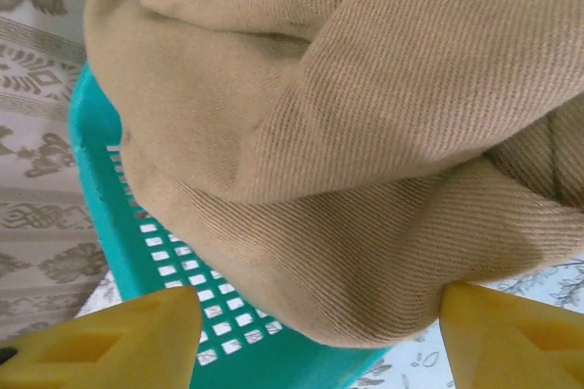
Point the gripper at the cloth at (368,124): going by the camera picture, up or down? up
How far forward must the end effector still travel before its fingertips draw level with the basket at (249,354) (centimeters)? 6.0 cm
From the wrist cam's point of view, where is the basket relative to the gripper's aim, horizontally and vertically (centimeters)? left 3.4 cm; down 9.5 cm
How far does the cloth at (368,124) sit to either side of the jaws (centimeters)? right 0.9 cm
